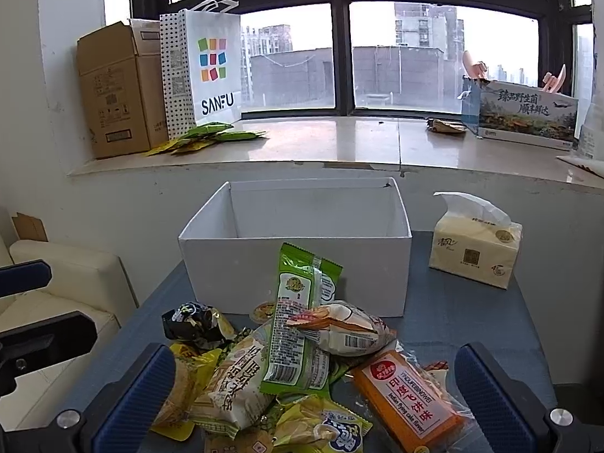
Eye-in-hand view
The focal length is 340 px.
3D dist the tissue carton near (475, 242) to the SANFU bag near (200, 41) (centimeters): 90.2
the pale snack near (340, 329) breadth (centimeters): 4.5
est. length of the pale snack near (340, 329) (centimeters): 7.3
dist the pale snack near (340, 329) to the cardboard box near (118, 59) (centimeters): 91.1
deeper of the pale snack near (340, 329) and the cardboard box near (118, 59): cardboard box
the tissue carton near (475, 242) distance to camera (centimeters): 45.2
